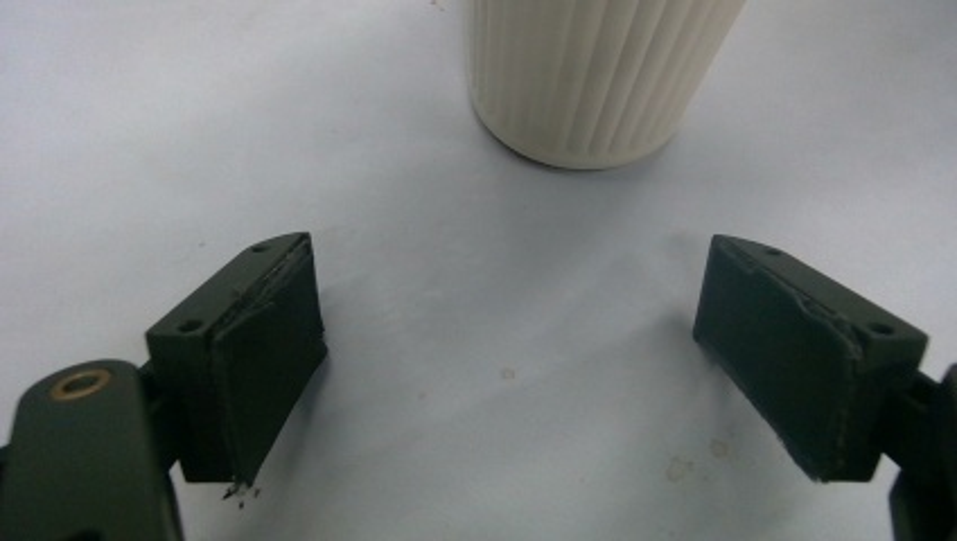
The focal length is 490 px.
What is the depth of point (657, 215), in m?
0.118
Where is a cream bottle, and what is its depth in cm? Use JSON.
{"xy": [592, 77], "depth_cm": 9.7}
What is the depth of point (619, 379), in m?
0.101
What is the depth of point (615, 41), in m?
0.090
